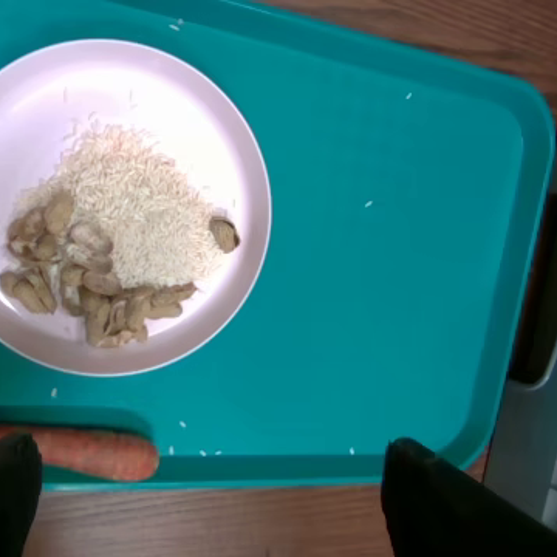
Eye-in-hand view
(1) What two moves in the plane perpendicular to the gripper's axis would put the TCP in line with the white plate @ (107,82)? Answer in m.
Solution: 0.059 metres to the left, 0.048 metres up
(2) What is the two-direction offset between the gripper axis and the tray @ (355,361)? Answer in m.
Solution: 0.103 metres to the right, 0.141 metres down
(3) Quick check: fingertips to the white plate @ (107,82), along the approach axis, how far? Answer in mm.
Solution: 228 millimetres
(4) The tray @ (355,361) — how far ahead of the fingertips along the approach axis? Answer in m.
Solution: 0.231 metres
